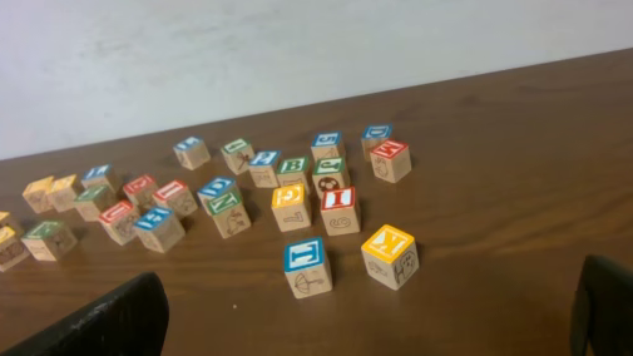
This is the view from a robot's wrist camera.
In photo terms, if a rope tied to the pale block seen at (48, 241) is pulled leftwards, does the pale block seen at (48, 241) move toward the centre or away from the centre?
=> away from the centre
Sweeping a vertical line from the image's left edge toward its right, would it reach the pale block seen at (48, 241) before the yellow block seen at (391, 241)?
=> yes
